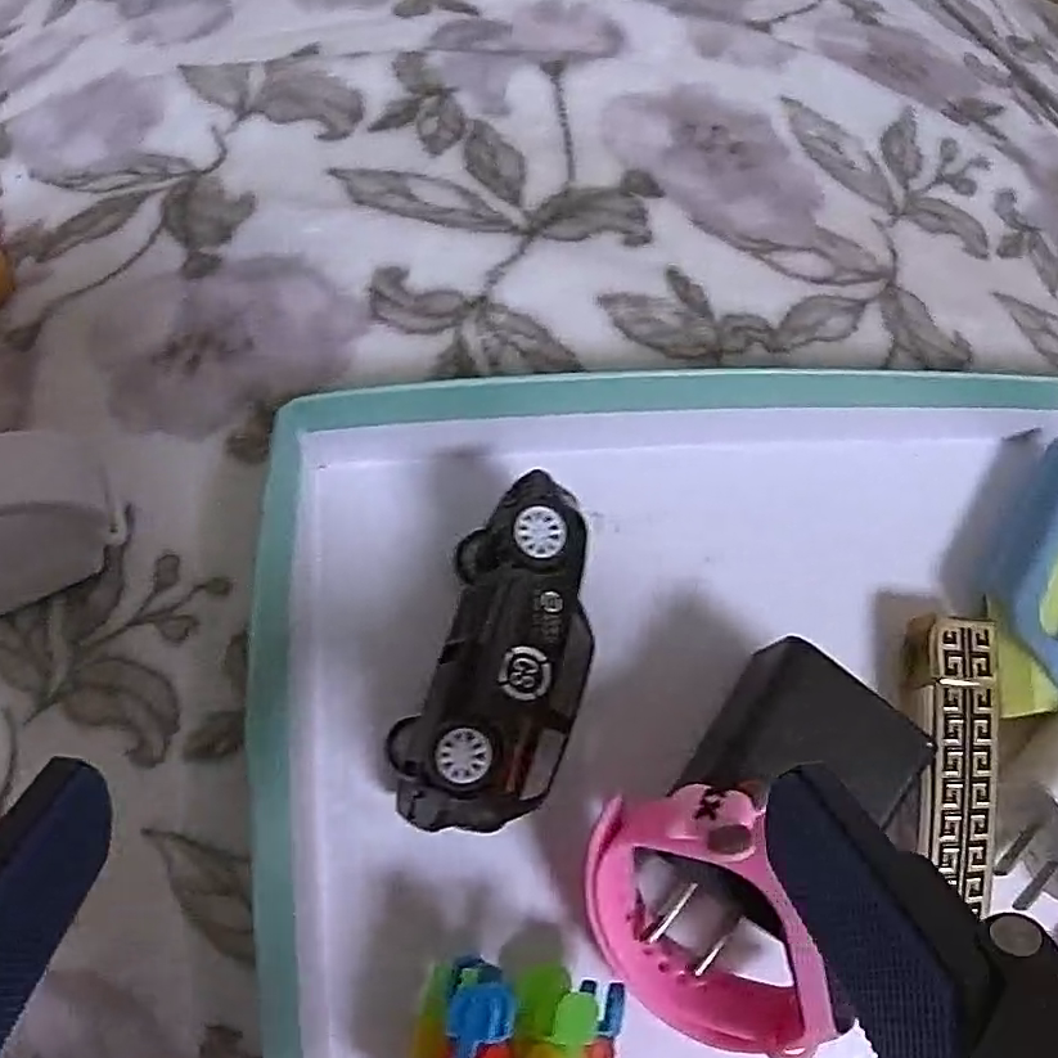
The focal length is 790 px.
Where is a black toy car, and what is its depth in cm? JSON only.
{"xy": [499, 656], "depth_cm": 14.4}
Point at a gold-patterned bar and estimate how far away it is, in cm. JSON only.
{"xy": [963, 760], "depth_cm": 14.4}
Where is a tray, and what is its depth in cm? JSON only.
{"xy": [277, 656], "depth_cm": 15.4}
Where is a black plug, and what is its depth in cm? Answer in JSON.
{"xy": [788, 746], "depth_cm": 13.6}
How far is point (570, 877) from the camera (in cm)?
15.7
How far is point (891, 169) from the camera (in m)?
0.22
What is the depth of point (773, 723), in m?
0.14
